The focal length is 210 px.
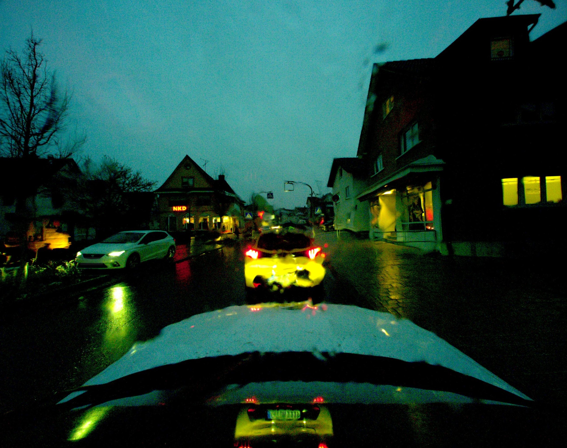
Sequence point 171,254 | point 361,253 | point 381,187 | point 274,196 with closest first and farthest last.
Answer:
point 361,253 → point 171,254 → point 381,187 → point 274,196

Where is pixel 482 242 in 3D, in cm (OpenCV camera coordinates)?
(756, 76, 822)

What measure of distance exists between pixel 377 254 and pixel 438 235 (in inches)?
98.6

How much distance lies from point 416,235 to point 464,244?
197 cm

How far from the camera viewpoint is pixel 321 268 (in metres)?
4.50

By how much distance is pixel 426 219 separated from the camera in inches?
364

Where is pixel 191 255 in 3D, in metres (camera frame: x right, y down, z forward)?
(-5.13, 1.75, 11.37)

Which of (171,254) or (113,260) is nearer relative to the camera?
(113,260)

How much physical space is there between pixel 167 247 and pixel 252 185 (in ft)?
64.4

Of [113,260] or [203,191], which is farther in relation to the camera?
[203,191]

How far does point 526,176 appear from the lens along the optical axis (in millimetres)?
8287

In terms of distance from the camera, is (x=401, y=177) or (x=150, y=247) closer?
(x=150, y=247)

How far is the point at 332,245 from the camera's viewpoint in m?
13.5

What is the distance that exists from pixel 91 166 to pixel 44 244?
8.25m

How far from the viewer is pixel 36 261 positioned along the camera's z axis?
9577 millimetres

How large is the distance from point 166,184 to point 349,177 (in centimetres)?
2853

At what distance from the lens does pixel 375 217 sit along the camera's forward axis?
1647 centimetres

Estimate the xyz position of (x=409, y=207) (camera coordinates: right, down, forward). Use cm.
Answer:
(662, -82, 1149)

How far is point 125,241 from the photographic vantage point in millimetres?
8985

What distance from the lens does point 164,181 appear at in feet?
111

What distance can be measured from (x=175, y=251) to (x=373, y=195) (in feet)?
39.4

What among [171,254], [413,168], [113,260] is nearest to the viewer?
[113,260]

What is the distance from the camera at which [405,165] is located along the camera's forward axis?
27.7 ft
